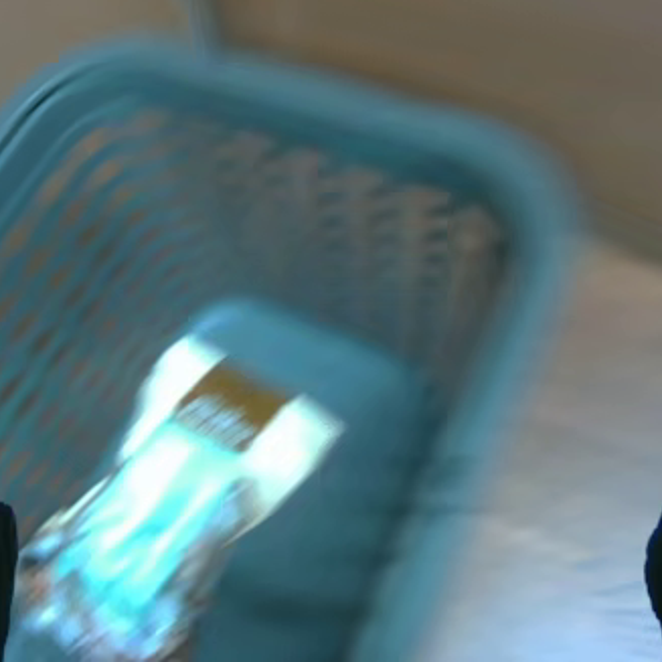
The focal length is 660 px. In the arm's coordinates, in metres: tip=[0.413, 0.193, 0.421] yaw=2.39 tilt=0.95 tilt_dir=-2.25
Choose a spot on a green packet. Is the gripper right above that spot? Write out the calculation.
Green packet: at (229, 440)
Spot straight below the gripper: (376, 626)
Error right in the image ≈ -0.103 m
Error up in the image ≈ 0.120 m
Image right, in the arm's axes = (cos(yaw), sin(yaw)) = (cos(2.39), sin(2.39)) = (-0.731, 0.683)
Image up, in the arm's axes = (-sin(yaw), cos(yaw)) = (-0.683, -0.731)
Move = error right * image right + error up * image up = -0.103 * (-0.731, 0.683) + 0.120 * (-0.683, -0.731) = (-0.007, -0.158) m
New position = tip + move = (0.413, 0.193) + (-0.007, -0.158) = (0.406, 0.035) m
Length of the move = sqrt((-0.007)^2 + (-0.158)^2) = 0.158 m
Lined up (within 0.02 m)? 0.158 >= 0.02, so no
